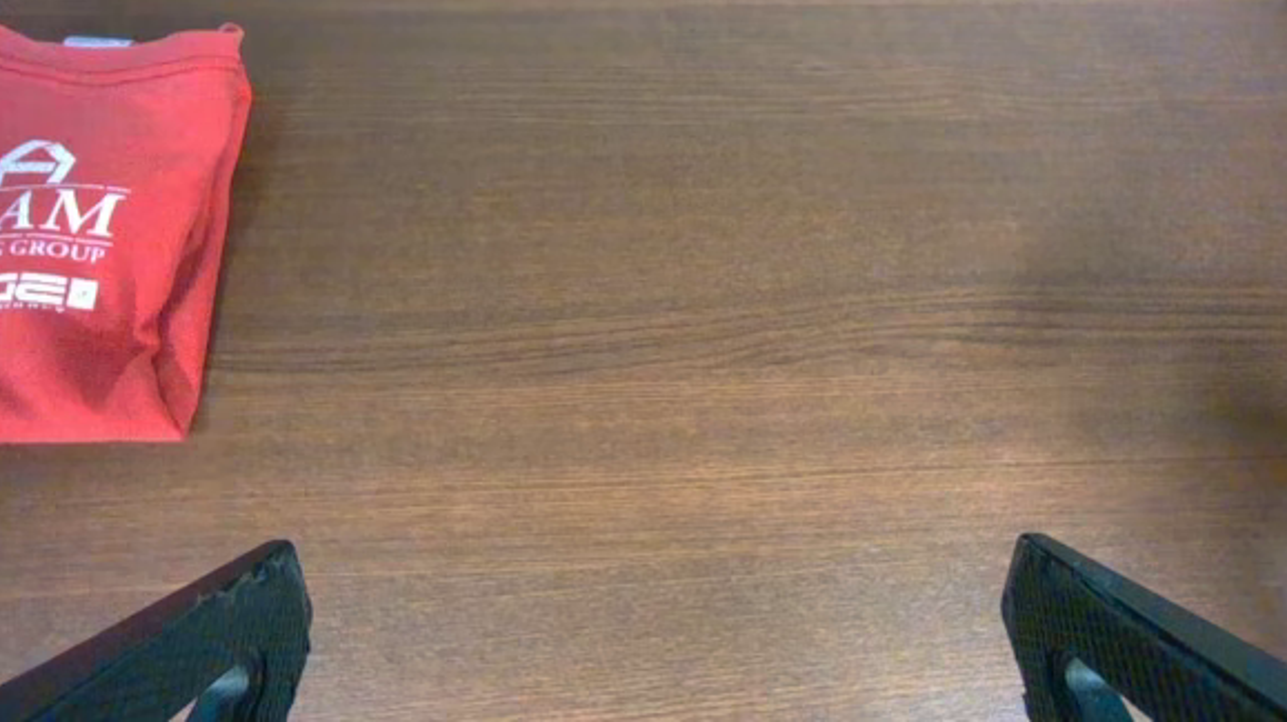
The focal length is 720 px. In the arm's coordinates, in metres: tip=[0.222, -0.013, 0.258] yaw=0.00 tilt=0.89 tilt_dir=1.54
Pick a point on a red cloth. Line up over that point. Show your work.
Red cloth: pixel (94, 129)
Spot straight below the gripper: (636, 636)
Gap right in the picture ≈ -0.297 m
Gap up in the picture ≈ 0.243 m
Picture right, in the arm's axes = (cos(yaw), sin(yaw)) = (cos(0.00), sin(0.00)) = (1.000, 0.000)
Picture up, in the arm's axes = (-sin(yaw), cos(yaw)) = (0.000, 1.000)
Move = gap right * picture right + gap up * picture up = -0.297 * (1.000, 0.000) + 0.243 * (0.000, 1.000) = (-0.297, 0.243) m
New position = tip + move = (0.222, -0.013) + (-0.297, 0.243) = (-0.075, 0.230) m
Length of the move = sqrt((-0.297)^2 + 0.243^2) = 0.384 m
Already lined up (within 0.02 m)? 0.384 >= 0.02, so no
